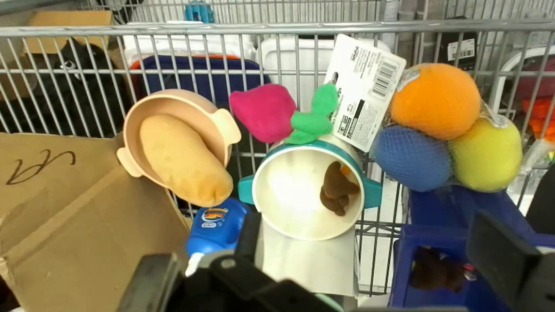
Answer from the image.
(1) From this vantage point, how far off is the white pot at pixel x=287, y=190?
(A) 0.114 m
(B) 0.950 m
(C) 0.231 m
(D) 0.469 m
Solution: D
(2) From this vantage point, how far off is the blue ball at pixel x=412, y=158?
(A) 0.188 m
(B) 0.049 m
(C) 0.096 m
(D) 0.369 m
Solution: D
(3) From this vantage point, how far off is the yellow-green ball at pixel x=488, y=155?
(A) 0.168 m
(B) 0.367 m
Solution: B
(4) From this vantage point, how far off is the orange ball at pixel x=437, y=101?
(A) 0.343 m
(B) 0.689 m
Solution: A
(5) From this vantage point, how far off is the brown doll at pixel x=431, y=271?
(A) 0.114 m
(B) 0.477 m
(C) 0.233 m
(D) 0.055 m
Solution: B
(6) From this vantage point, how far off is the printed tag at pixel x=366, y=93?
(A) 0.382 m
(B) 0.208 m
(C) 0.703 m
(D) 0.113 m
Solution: A
